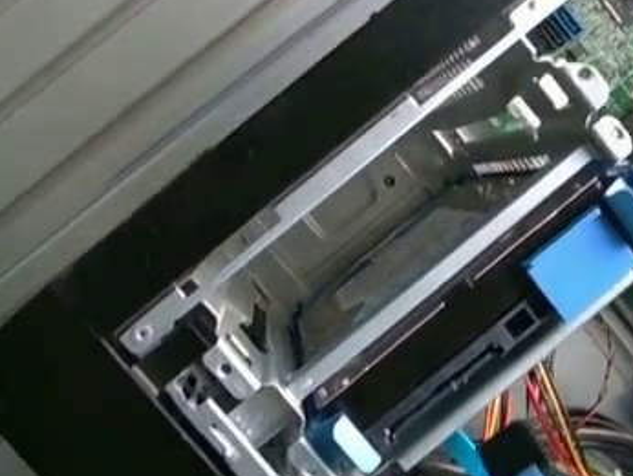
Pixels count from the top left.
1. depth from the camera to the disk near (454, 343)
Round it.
The distance from the camera to the disk near (454, 343) is 20cm.
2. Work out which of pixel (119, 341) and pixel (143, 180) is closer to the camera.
Of pixel (119, 341) and pixel (143, 180), the camera is closer to pixel (119, 341).
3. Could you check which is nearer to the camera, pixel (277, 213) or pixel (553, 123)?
Comparing pixel (277, 213) with pixel (553, 123), the nearer to the camera is pixel (277, 213).
